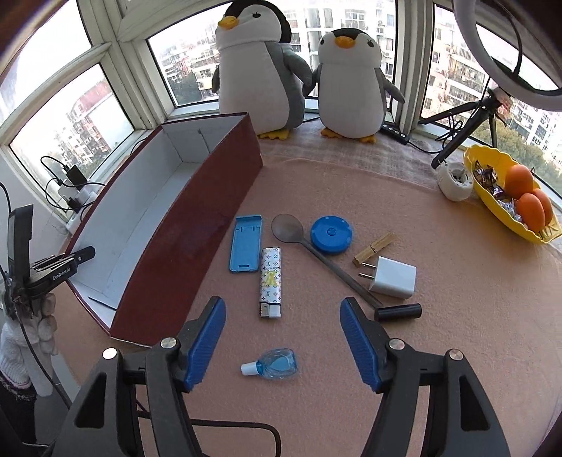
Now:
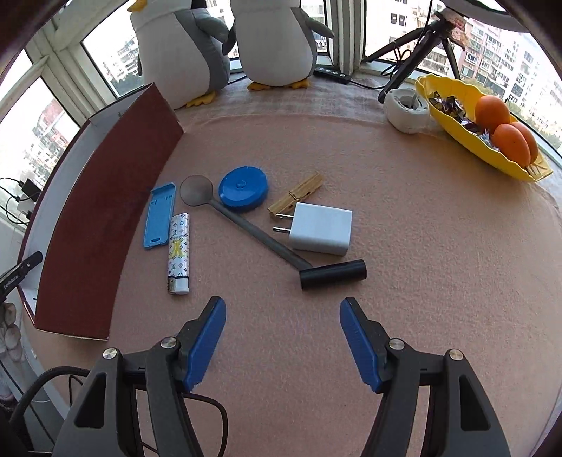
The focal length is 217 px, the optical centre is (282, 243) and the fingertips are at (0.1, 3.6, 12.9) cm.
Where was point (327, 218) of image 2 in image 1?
[399, 271]
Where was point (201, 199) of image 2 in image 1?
[292, 237]
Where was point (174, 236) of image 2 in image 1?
[267, 267]
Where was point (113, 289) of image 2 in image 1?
[190, 304]
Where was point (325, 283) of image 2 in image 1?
[391, 320]
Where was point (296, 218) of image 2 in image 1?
[378, 268]
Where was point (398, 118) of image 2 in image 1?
[449, 189]
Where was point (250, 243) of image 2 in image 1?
[337, 283]
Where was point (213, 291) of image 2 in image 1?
[303, 318]
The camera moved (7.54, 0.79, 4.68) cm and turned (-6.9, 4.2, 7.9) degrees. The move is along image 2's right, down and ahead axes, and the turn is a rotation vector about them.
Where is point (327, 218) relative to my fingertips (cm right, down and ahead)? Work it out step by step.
In image 1: (399, 271)
Lens distortion: too large to triangulate
Depth by eye ≈ 16.7 cm
Right of the camera ≈ 3.6 cm
Down from the camera ≈ -2.0 cm
Offset = (right, down, depth) - fingertips = (3.6, -2.0, 16.7) - (0.1, 3.6, 12.9) = (3.5, -5.6, 3.8) cm
Between the fingers? no
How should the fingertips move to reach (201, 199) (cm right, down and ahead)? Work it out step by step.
In image 1: (292, 237)
Lens distortion: too large to triangulate
Depth by eye ≈ 21.4 cm
Right of the camera ≈ -8.6 cm
Down from the camera ≈ -4.7 cm
Offset = (right, down, depth) - fingertips = (-8.6, -4.7, 21.4) - (0.1, 3.6, 12.9) = (-8.7, -8.3, 8.5) cm
Between the fingers? no
